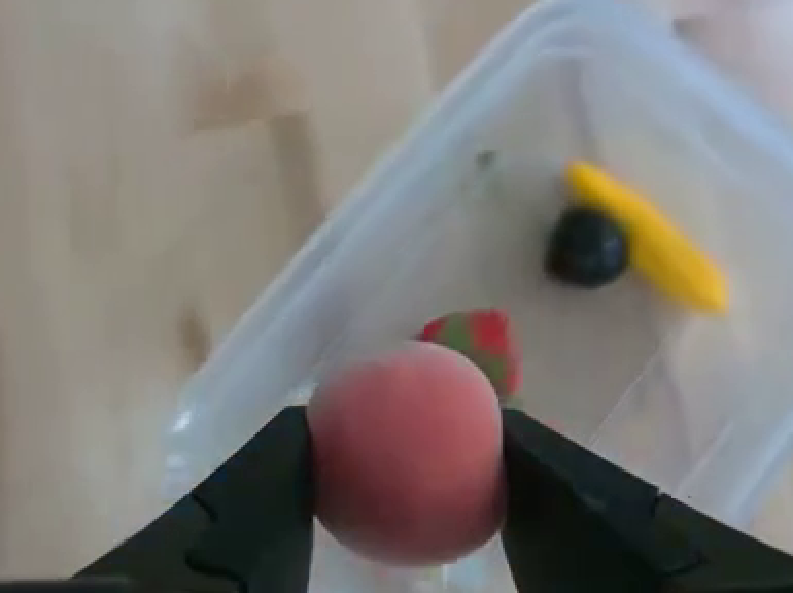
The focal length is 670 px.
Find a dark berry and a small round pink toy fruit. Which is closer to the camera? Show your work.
Dark berry: pixel (590, 241), depth ≈ 19.7 cm
Small round pink toy fruit: pixel (406, 408), depth ≈ 9.1 cm
Comparison: 9.1 < 19.7
Answer: small round pink toy fruit
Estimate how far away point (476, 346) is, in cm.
17.8
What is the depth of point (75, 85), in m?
0.216
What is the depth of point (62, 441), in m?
0.204
